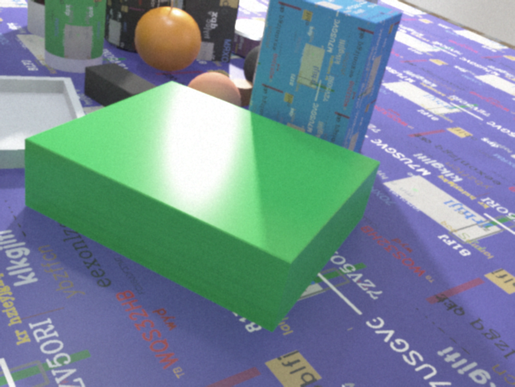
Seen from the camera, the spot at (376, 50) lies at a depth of 48 cm.
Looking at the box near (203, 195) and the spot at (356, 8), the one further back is the spot at (356, 8).
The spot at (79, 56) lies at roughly 66 cm from the camera.
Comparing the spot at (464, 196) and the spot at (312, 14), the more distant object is the spot at (464, 196).
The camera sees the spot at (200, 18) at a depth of 76 cm.
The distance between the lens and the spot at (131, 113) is 48 cm.
